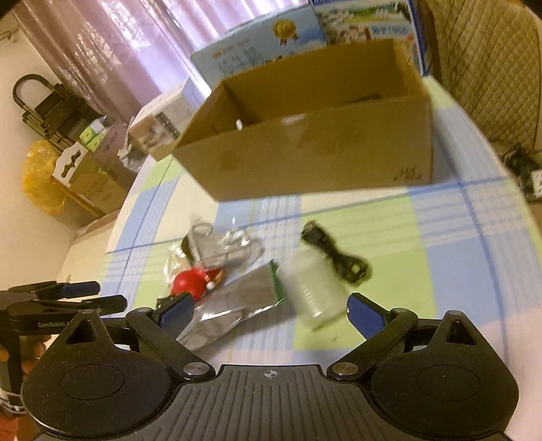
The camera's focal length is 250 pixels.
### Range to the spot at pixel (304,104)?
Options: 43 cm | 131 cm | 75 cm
43 cm

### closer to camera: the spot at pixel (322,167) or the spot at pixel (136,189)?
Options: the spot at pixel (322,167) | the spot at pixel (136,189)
the spot at pixel (322,167)

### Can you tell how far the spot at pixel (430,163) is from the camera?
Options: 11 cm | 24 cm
24 cm

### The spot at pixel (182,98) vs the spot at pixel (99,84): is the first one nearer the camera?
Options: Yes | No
Yes

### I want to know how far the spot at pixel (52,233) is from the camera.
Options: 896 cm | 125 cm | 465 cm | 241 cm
125 cm

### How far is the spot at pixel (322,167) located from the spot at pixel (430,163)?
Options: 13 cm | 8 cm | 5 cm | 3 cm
13 cm

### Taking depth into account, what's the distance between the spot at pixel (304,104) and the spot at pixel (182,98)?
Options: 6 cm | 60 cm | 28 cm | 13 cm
28 cm

